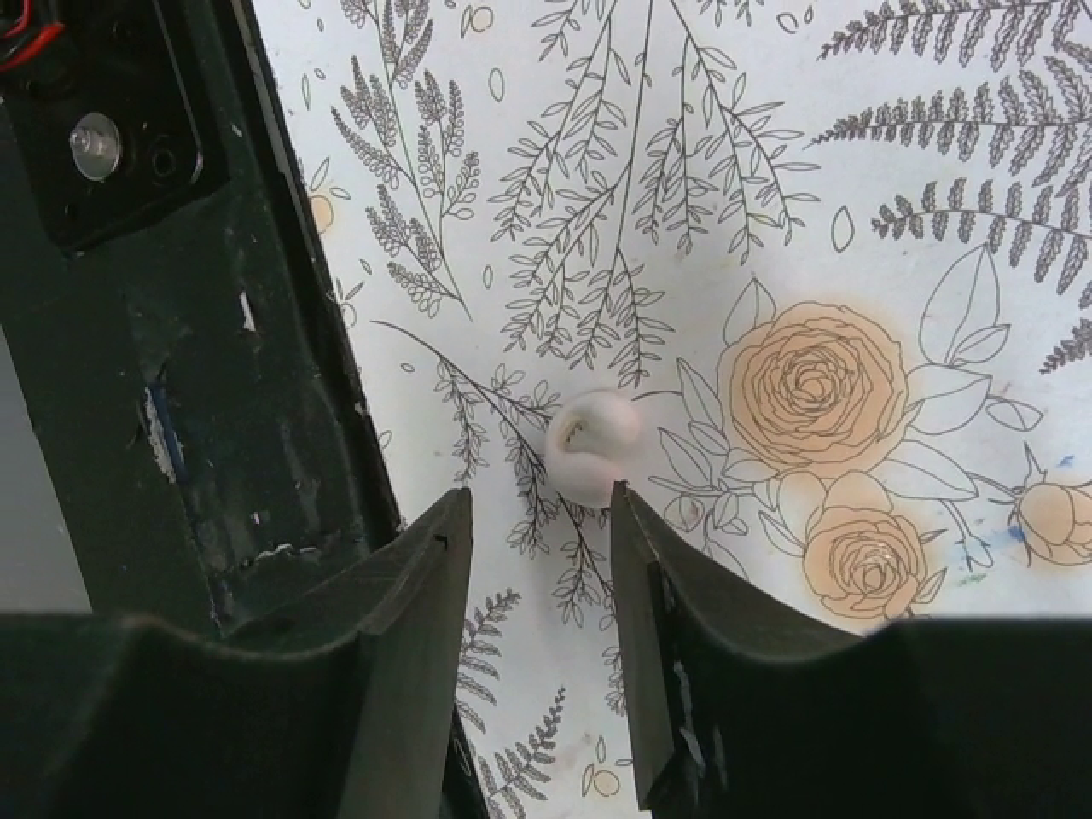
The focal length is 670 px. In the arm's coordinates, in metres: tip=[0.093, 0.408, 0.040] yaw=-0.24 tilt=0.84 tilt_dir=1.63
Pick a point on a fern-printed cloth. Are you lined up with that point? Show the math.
Fern-printed cloth: pixel (819, 154)
Going straight down, the gripper lands at: (570, 484)
Error right in the picture ≈ 0.056 m
Error up in the picture ≈ 0.077 m
Picture right, in the arm's axes = (cos(yaw), sin(yaw)) = (cos(-0.24), sin(-0.24)) = (0.971, -0.238)
Picture up, in the arm's axes = (-sin(yaw), cos(yaw)) = (0.238, 0.971)
Move = error right * picture right + error up * picture up = 0.056 * (0.971, -0.238) + 0.077 * (0.238, 0.971) = (0.073, 0.061) m
Target = tip + move = (0.093, 0.408) + (0.073, 0.061) = (0.166, 0.469) m
Length of the move = sqrt(0.073^2 + 0.061^2) = 0.095 m
Lined up (within 0.02 m)? 0.095 >= 0.02, so no
